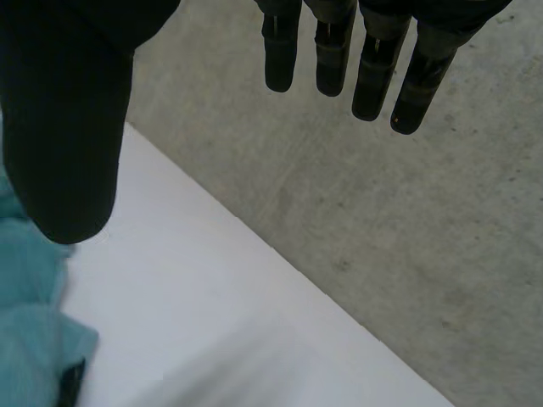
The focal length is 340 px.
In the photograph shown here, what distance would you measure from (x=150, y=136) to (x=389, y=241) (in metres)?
0.658

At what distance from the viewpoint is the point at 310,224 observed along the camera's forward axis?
2.298ft

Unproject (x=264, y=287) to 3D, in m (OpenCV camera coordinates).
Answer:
(-0.007, 0.149, 0.576)

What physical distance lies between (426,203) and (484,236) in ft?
0.346

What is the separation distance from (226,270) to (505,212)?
46.7 centimetres

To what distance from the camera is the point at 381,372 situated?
0.550m

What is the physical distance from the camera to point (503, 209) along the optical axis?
54.2cm

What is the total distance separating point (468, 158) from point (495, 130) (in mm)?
58

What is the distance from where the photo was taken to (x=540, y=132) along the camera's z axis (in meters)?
0.515

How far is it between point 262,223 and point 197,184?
197 millimetres

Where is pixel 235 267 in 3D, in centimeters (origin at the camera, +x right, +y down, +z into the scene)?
(-5.7, 11.5, 57.9)

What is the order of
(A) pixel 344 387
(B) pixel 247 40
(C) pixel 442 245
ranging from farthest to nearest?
1. (B) pixel 247 40
2. (C) pixel 442 245
3. (A) pixel 344 387

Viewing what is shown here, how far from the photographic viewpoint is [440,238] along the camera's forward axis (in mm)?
587

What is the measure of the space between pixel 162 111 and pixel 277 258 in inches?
19.36

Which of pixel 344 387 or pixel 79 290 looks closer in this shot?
pixel 79 290

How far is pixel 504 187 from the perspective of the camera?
54.0 cm

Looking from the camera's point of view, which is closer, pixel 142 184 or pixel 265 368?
pixel 265 368

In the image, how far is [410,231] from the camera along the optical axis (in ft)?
2.002

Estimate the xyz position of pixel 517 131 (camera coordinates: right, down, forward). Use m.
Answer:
(0.398, -0.110, 0.528)

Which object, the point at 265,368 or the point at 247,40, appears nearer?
the point at 265,368

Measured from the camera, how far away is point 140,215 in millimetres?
562

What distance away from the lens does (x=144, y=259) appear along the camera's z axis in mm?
470

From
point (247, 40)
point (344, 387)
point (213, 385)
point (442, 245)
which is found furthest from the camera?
point (247, 40)
